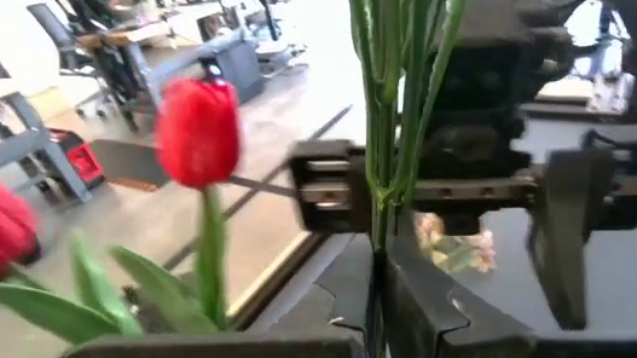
Work out whether the red tulip bud @ <197, 133> or the spot at pixel <186, 50> is the more distant one.

spot at pixel <186, 50>

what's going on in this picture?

a dark gripper is holding some green stems, with red tulips to the left and a blurry workspace with desks and chairs behind.

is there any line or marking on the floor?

yes, a dark straight line

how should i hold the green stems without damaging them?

grip them gently but firmly enough that they don't slip, since squeezing too hard could crush them.

